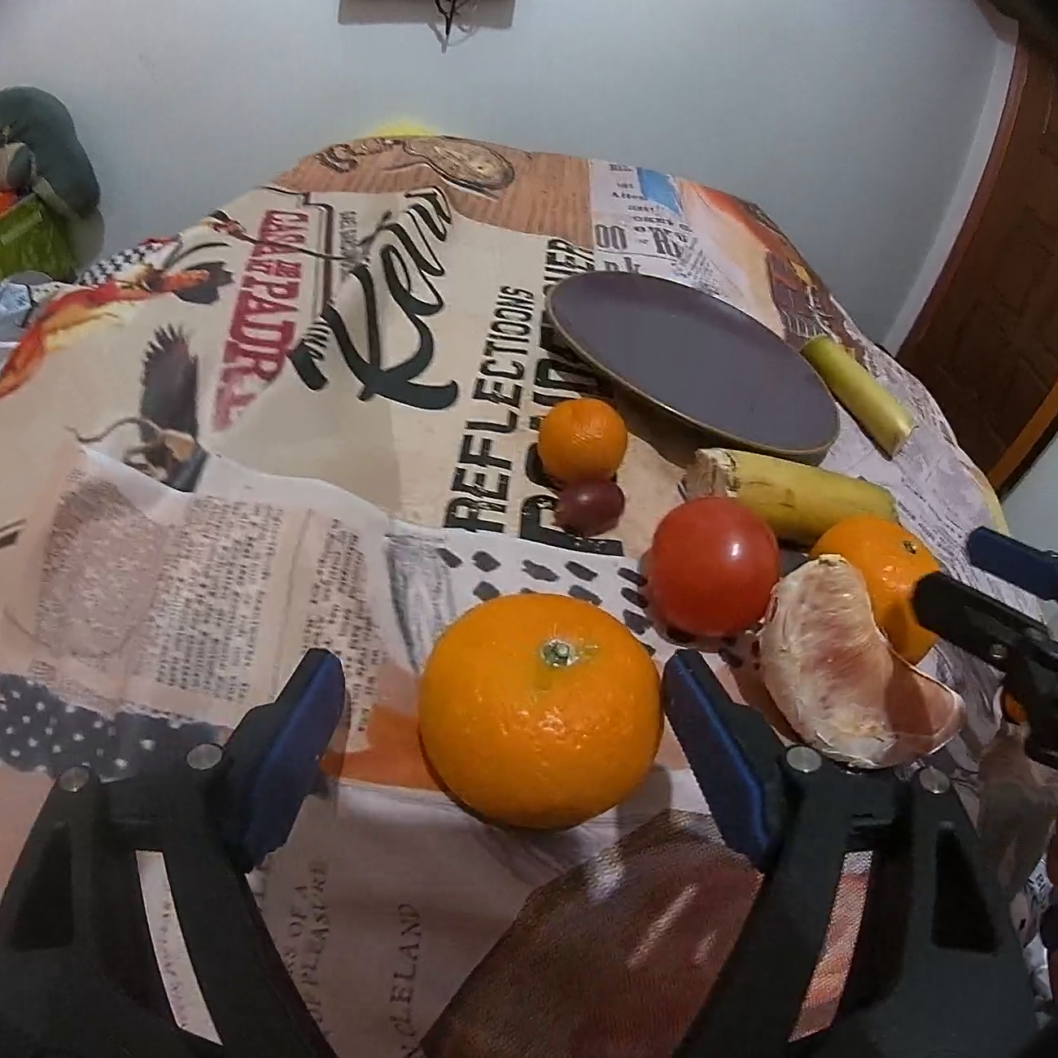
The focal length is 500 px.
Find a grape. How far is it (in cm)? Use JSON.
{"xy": [590, 504], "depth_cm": 18.9}
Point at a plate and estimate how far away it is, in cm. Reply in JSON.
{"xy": [690, 369], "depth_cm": 28.0}
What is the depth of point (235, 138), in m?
0.842
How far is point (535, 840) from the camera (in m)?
0.114
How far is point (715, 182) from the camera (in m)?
1.145
